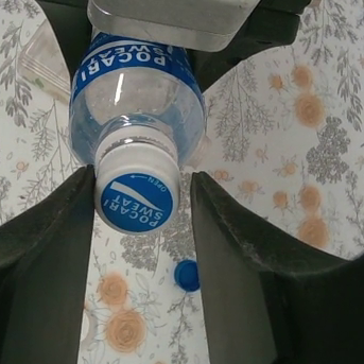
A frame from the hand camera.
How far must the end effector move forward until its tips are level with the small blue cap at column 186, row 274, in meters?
0.080 m
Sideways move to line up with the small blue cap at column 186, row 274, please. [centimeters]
right by 4.2 cm
